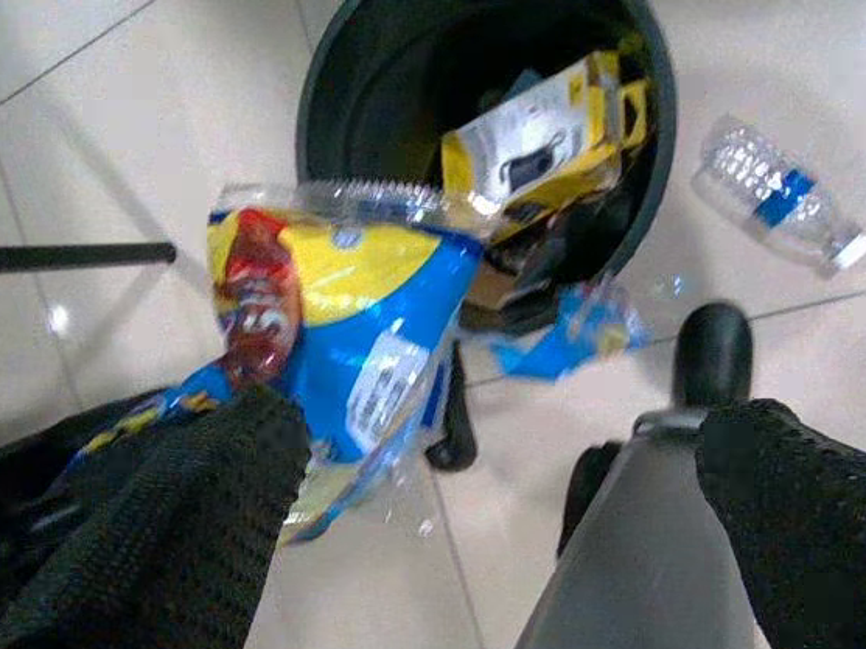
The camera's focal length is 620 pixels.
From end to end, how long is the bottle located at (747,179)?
16.4 cm
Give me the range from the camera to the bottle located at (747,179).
54.9 cm
